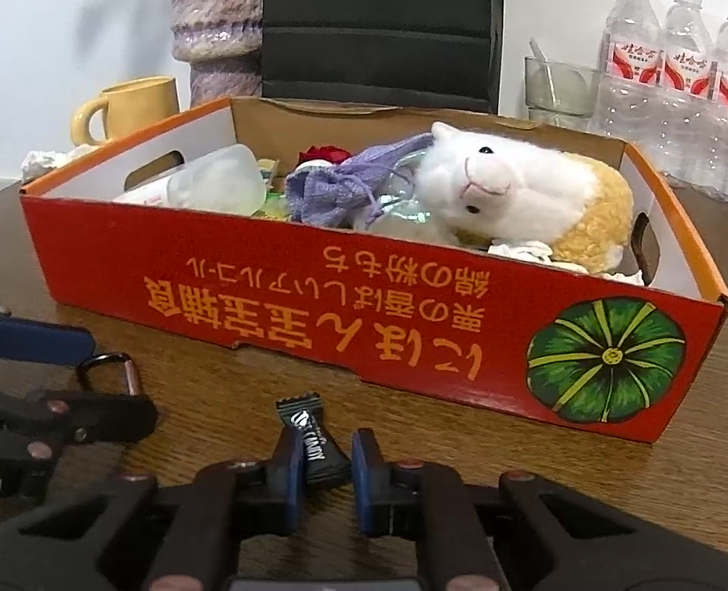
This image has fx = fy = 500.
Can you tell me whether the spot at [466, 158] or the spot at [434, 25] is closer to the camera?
The spot at [466, 158]
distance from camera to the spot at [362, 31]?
About 473 millimeters
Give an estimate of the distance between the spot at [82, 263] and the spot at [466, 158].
About 195 millimeters
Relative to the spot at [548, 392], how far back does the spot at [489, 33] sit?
About 243 millimeters
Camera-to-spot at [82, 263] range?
About 230 millimeters
